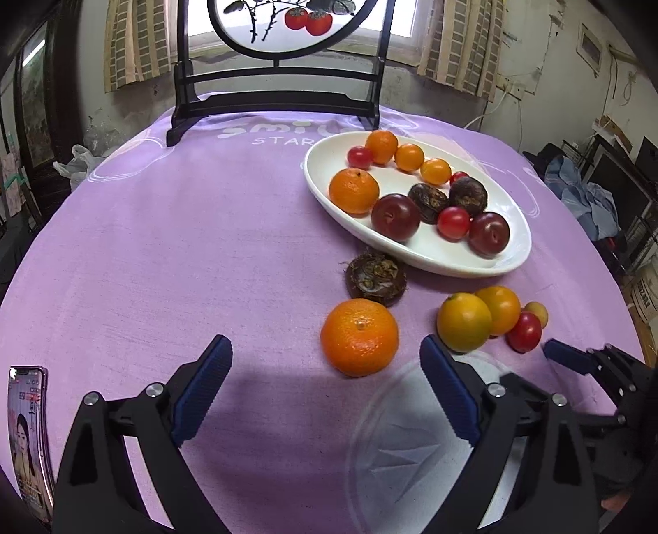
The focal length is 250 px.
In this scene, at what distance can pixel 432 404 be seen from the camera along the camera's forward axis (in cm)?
12.9

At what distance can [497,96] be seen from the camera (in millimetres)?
741

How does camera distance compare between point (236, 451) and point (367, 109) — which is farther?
point (367, 109)

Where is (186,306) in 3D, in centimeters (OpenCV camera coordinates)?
(-9.5, 2.4, 15.4)

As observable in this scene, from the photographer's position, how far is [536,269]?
0.22 m

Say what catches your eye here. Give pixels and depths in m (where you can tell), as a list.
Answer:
- brown rough fruit (375, 278): 0.164 m
- orange mandarin (359, 337): 0.123 m
- phone (29, 431)

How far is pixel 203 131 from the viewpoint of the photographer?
1.159 ft

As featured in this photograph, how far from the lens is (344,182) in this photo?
201 millimetres

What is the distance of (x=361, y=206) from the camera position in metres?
0.20

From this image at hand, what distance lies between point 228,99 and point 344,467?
1.671ft

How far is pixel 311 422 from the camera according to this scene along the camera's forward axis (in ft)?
0.39

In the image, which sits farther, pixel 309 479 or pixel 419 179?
pixel 419 179

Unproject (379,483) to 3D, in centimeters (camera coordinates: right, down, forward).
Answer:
(2.9, 11.4, 9.8)

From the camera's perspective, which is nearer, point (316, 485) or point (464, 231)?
point (316, 485)

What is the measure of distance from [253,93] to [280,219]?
306mm

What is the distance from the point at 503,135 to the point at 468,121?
23.0 cm

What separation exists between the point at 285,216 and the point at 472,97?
3.719 feet

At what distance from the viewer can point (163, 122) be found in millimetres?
372
